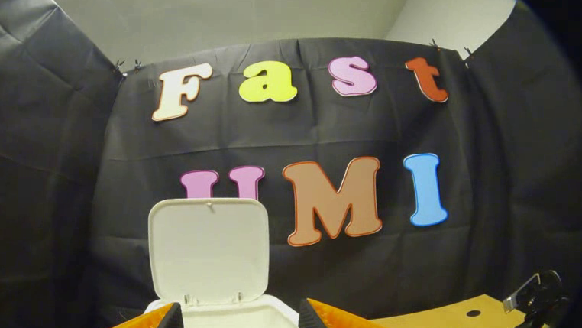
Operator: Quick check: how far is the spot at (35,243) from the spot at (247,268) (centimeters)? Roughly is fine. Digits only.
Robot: 65
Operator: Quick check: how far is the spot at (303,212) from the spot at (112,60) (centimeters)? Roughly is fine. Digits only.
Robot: 117
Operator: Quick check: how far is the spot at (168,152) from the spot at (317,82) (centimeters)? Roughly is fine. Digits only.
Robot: 63
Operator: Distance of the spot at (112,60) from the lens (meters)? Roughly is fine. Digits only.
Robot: 0.85
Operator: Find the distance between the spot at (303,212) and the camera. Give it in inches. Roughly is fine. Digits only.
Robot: 29
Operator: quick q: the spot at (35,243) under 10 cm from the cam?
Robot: no
